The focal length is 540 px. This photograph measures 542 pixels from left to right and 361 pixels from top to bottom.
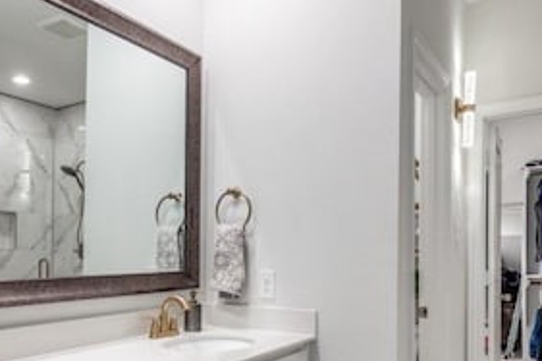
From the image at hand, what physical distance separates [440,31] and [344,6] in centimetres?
77

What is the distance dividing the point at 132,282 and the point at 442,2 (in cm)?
198

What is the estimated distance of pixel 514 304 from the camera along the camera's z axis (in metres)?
6.06

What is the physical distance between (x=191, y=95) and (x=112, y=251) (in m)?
0.80

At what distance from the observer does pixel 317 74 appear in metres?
2.18

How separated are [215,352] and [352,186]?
31.6 inches

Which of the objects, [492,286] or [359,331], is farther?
[492,286]

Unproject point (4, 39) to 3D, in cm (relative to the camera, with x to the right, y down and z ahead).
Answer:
(-82, -42, 163)

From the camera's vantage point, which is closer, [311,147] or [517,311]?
[311,147]

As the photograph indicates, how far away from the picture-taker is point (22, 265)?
62.1 inches

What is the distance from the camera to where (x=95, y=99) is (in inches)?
76.3

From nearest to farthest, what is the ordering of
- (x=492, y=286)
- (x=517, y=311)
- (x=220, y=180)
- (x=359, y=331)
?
1. (x=359, y=331)
2. (x=220, y=180)
3. (x=492, y=286)
4. (x=517, y=311)

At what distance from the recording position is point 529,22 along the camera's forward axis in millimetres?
3350

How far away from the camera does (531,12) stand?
11.0ft

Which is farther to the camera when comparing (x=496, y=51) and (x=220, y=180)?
(x=496, y=51)

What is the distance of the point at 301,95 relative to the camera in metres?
2.20

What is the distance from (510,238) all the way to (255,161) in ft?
16.4

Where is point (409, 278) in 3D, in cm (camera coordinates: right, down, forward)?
(52, 39, 209)

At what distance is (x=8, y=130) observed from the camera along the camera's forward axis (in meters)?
1.60

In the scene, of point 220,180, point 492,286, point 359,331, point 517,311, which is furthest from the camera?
point 517,311

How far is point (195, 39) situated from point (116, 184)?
805mm

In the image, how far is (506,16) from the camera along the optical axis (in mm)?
3419

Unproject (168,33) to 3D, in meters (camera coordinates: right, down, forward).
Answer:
(-0.44, -0.59, 2.29)
